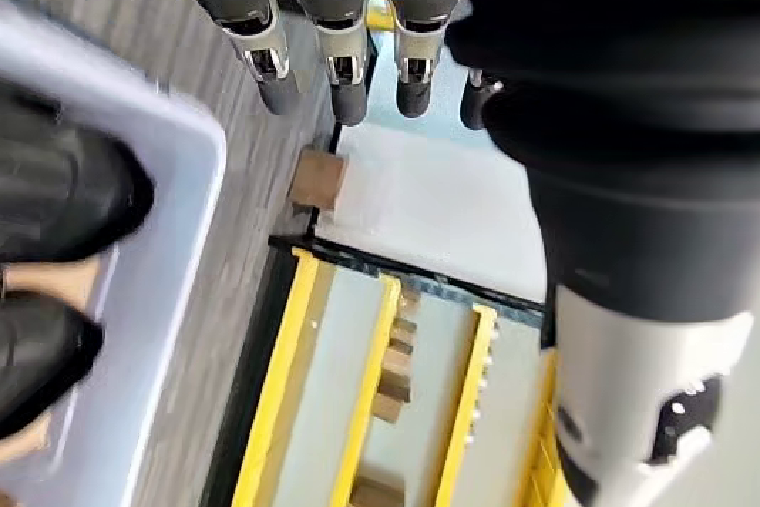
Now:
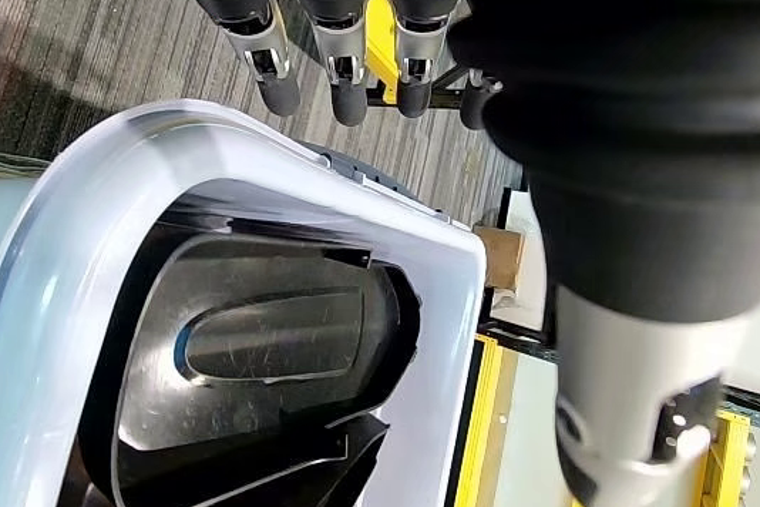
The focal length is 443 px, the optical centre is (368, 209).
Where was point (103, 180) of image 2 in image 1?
out of view
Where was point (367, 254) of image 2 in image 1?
[56, 106]
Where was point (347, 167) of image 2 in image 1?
out of view
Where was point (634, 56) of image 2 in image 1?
on the gripper
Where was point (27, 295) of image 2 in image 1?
out of view
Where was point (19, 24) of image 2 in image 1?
out of view
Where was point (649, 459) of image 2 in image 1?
on the gripper
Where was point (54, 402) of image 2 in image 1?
out of view
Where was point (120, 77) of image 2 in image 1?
out of view
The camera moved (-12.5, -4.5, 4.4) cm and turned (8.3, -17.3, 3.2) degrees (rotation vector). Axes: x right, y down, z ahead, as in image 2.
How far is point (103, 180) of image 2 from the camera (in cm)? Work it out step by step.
In image 1: out of view, so can't triangulate
Estimated depth ≈ 12.3 cm
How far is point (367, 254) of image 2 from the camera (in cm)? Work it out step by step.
In image 1: (56, 106)
Lens distortion: small
With the camera's turn undone = (56, 106) rotated by (-8.3, 17.3, -3.2) degrees = (226, 193)
Parallax in x = 226 - 367 = -141 px
Pixels from centre = 226 - 368 = -142 px
Depth = (focal length * move right - pixels from centre * move ahead) / parallax = (443 * (-12.5) - (-142) * 4.4) / (-141) = (-5537.5 - (-624.8)) / (-141) = -4912.7 / (-141) = 34.8 cm
